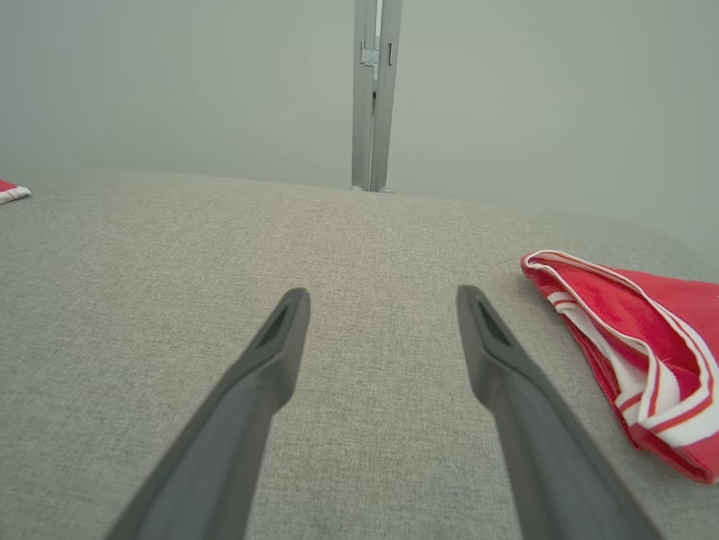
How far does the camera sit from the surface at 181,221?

0.347 meters

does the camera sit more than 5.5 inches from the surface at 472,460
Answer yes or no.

Yes

